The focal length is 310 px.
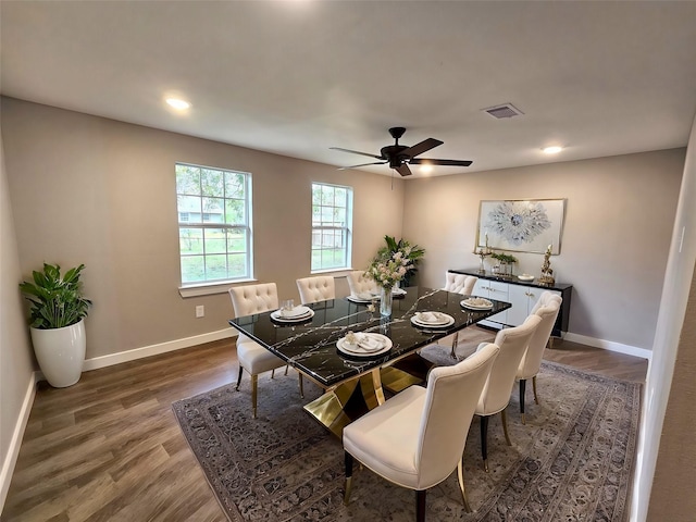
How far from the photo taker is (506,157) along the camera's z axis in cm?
404

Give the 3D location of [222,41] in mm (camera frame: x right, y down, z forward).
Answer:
(-673, -1175, 1665)

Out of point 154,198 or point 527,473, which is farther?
point 154,198

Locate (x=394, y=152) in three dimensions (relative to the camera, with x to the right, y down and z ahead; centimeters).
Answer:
(41, -97, 279)

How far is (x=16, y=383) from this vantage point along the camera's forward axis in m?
2.21

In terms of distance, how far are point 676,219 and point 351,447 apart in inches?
141

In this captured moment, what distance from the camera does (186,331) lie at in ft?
12.1

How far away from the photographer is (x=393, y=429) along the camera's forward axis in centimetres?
162

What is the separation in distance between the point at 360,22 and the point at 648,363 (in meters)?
4.51

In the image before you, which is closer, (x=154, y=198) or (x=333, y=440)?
(x=333, y=440)

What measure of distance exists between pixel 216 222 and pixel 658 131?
465 cm

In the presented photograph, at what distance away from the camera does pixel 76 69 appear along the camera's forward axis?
2002 millimetres

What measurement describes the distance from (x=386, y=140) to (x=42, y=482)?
3.77 m

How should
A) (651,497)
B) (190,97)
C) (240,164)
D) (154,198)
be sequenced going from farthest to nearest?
(240,164) > (154,198) > (190,97) > (651,497)

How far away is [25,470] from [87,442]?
0.30 metres

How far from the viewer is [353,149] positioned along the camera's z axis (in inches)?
151

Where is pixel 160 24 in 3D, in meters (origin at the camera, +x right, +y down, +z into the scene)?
(-0.92, -1.16, 1.53)

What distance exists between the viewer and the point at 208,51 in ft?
5.77

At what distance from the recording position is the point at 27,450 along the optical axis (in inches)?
78.7

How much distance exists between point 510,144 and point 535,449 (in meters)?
2.93

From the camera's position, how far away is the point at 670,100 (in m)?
2.17

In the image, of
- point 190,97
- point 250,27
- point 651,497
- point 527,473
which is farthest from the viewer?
point 190,97

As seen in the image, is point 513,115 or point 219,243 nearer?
point 513,115
